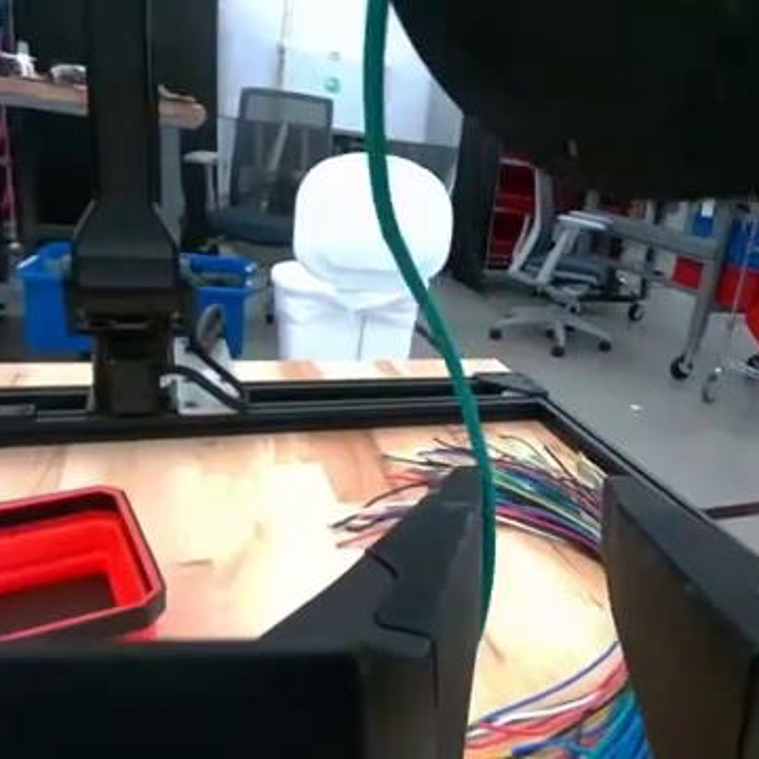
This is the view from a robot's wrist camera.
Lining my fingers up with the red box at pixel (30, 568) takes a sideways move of 24.5cm to the left.
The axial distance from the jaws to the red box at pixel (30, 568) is 19.8cm.
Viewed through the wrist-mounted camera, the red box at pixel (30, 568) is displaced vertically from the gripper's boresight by 15.7cm down.
